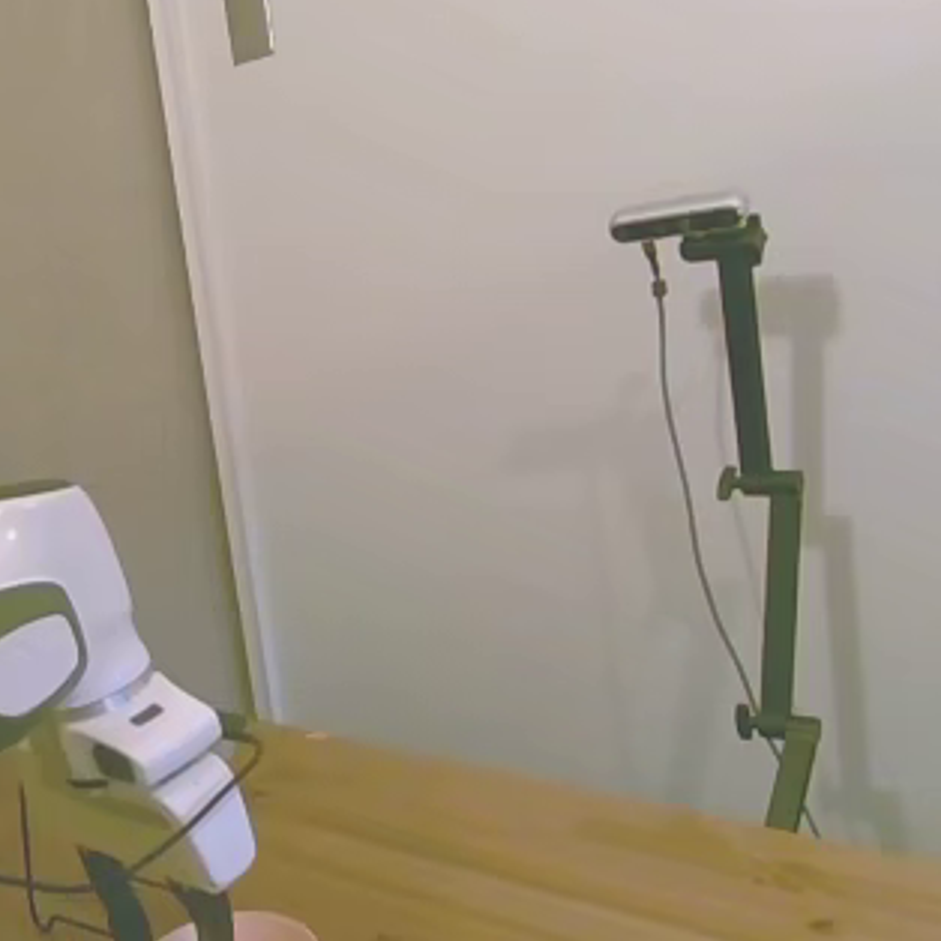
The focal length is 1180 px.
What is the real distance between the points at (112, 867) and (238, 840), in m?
0.15
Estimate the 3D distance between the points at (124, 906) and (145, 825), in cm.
12.4
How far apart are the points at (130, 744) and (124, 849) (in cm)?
10.8
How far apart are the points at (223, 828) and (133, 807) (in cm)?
6.9
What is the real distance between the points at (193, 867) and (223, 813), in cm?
4.0
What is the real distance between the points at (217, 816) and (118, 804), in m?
0.08
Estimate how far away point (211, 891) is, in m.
0.74
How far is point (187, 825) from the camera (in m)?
0.68
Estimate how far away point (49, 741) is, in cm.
71.2
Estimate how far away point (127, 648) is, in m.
0.71
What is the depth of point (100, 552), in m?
0.70
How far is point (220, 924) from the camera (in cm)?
75.4
